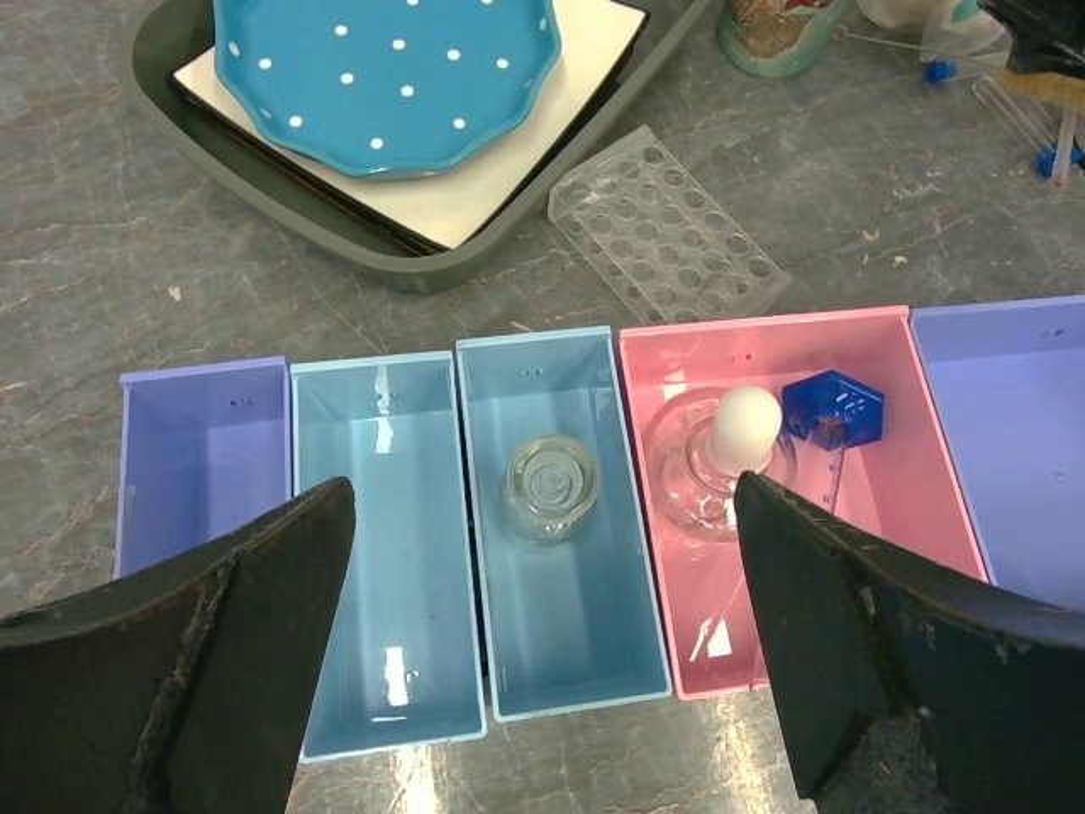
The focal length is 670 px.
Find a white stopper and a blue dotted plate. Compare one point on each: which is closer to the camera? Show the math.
White stopper: pixel (748, 423), depth ~ 26.9 cm
Blue dotted plate: pixel (397, 89), depth ~ 38.5 cm
Comparison: 26.9 < 38.5
Closer: white stopper
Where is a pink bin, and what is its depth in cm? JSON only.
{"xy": [899, 487], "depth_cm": 35.0}
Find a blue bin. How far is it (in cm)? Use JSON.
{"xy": [573, 640], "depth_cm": 34.3}
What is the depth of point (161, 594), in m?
0.084
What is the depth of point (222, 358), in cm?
38.1
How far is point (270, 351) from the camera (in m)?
0.384
